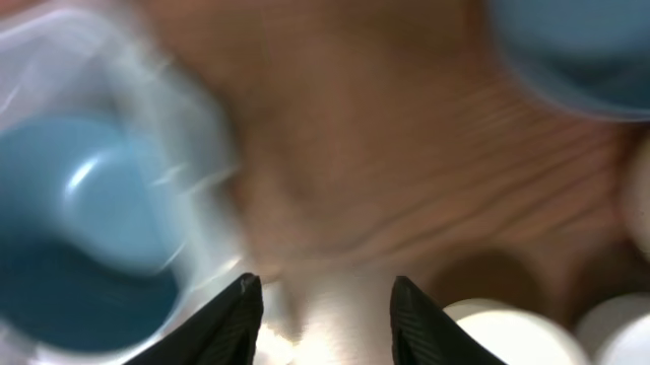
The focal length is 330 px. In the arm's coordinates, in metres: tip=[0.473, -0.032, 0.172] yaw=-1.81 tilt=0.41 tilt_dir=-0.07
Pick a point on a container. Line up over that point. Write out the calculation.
Container: pixel (193, 132)
Where the gripper would land: (339, 218)
Offset right in the picture ≈ -0.124 m
Offset up in the picture ≈ 0.073 m
Picture right, in the arm's axes = (cos(yaw), sin(yaw)) = (cos(-1.81), sin(-1.81)) = (-0.237, -0.972)
Picture up, in the arm's axes = (-sin(yaw), cos(yaw)) = (0.972, -0.237)
Move = offset right × picture right + offset up × picture up = -0.124 × (-0.237, -0.972) + 0.073 × (0.972, -0.237) = (0.100, 0.103) m
New position = tip + move = (0.473, -0.032) + (0.100, 0.103) = (0.573, 0.071) m
Distance to move = √(0.100² + 0.103²) = 0.144 m
Lined up before the move (within 0.02 m)? 0.144 ≥ 0.02, so no
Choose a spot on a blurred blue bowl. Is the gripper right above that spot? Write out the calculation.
Blurred blue bowl: pixel (579, 41)
Where the gripper would land: (339, 218)
Offset right in the picture ≈ 0.183 m
Offset up in the picture ≈ 0.139 m
Picture right, in the arm's axes = (cos(yaw), sin(yaw)) = (cos(-1.81), sin(-1.81)) = (-0.237, -0.972)
Picture up, in the arm's axes = (-sin(yaw), cos(yaw)) = (0.972, -0.237)
Move = offset right × picture right + offset up × picture up = 0.183 × (-0.237, -0.972) + 0.139 × (0.972, -0.237) = (0.092, -0.211) m
New position = tip + move = (0.473, -0.032) + (0.092, -0.211) = (0.565, -0.243) m
Distance to move = √(0.092² + (-0.211)²) = 0.230 m
Lined up (within 0.02 m)? 0.230 ≥ 0.02, so no
